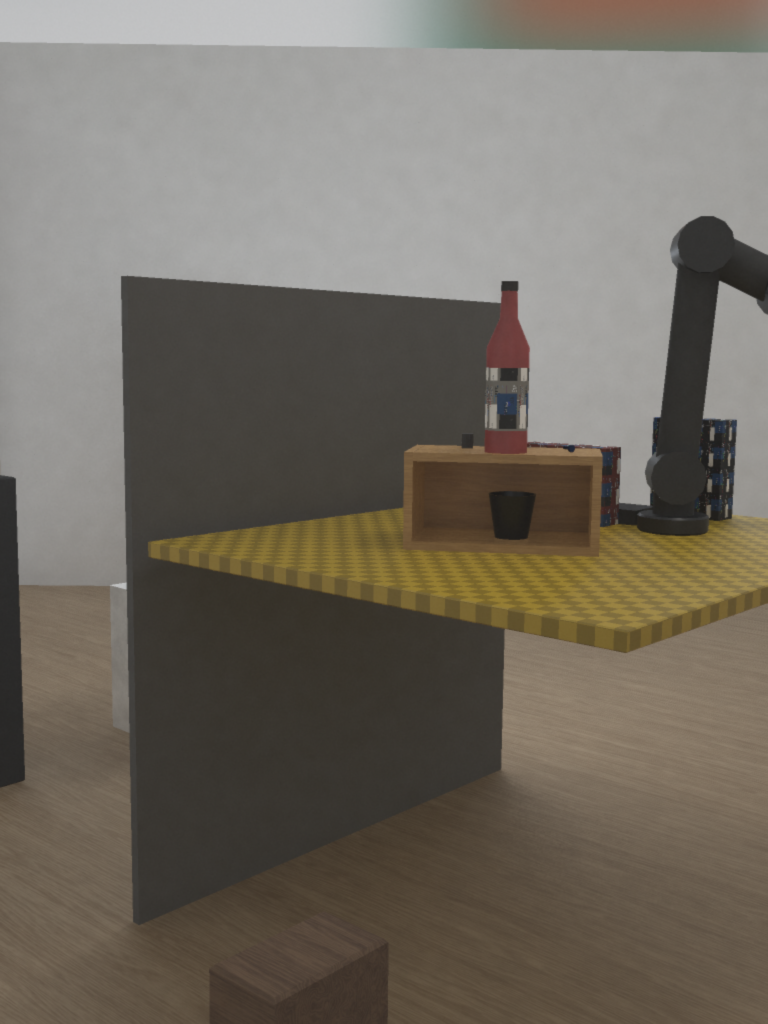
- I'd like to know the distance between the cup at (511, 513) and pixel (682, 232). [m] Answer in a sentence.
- From the cup at (511, 513) to pixel (682, 232) it is 0.65 meters.
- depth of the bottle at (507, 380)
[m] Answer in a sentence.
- The bottle at (507, 380) is at a depth of 2.01 meters.
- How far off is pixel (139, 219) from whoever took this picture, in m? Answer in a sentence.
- In camera coordinates, pixel (139, 219) has a depth of 5.32 meters.
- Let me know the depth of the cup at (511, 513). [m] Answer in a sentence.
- Relative to the camera, the cup at (511, 513) sits at a depth of 2.07 meters.
